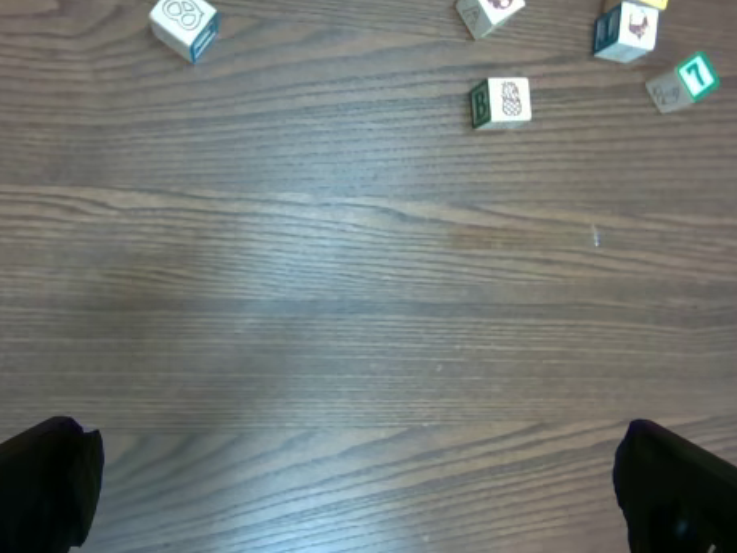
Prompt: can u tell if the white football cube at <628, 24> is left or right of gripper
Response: right

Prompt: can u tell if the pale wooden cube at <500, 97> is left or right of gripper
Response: right

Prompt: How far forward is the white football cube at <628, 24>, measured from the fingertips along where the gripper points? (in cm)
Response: about 34.6 centimetres

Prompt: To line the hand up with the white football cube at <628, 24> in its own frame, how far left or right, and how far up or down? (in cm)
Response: right: 21.1 centimetres; up: 6.3 centimetres

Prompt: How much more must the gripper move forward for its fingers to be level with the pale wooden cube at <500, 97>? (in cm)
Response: about 30.2 centimetres

